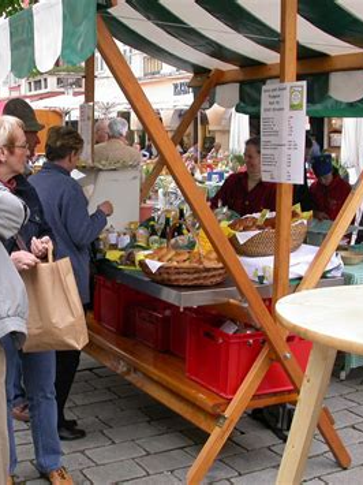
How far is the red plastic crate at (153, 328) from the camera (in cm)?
465.2
